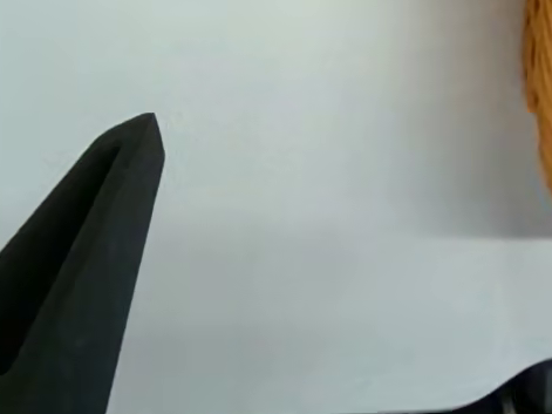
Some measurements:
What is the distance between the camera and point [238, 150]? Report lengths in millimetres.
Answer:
353
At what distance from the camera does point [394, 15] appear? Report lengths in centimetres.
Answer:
35.4
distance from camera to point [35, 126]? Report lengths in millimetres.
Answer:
342
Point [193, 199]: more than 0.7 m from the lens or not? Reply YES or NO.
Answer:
NO
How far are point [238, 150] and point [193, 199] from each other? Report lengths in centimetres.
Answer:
3.0
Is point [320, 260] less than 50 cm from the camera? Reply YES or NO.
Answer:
YES
